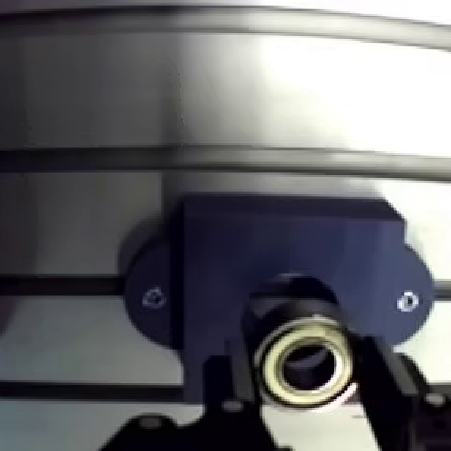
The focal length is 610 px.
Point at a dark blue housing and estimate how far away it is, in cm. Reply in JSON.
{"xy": [215, 253], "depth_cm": 19.9}
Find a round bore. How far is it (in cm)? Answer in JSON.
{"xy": [290, 295], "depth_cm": 18.9}
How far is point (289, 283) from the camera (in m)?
0.199
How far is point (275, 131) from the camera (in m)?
0.204
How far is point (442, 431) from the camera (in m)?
0.120
